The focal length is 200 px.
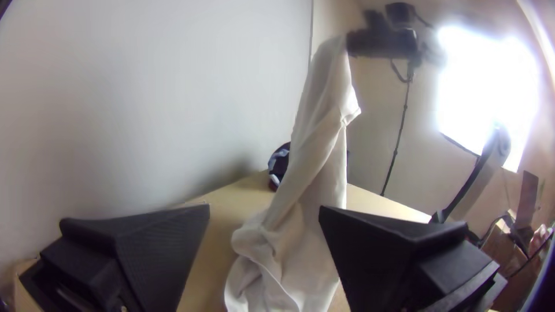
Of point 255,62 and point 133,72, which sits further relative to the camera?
point 255,62

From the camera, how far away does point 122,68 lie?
1.331 feet

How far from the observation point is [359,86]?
1721 mm

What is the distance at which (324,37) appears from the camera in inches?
42.92

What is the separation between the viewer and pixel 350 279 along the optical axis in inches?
2.80

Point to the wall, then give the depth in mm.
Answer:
(144, 86), 478 mm

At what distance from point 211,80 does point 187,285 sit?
0.625 metres

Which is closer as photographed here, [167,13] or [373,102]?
[167,13]

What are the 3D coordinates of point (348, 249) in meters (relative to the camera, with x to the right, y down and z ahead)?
(0.038, 0.040, 0.077)

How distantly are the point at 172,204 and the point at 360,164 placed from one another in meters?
1.808

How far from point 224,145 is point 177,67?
35.7 centimetres

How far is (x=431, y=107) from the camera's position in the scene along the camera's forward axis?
50.99 inches

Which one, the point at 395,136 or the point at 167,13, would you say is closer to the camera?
the point at 167,13

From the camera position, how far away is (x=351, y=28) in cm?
134.2

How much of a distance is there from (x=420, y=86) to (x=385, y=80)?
35.7cm

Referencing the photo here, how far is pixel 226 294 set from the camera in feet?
0.994

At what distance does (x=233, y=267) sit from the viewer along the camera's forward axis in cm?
37.2

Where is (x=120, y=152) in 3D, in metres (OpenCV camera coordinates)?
(-0.423, -0.021, 0.481)
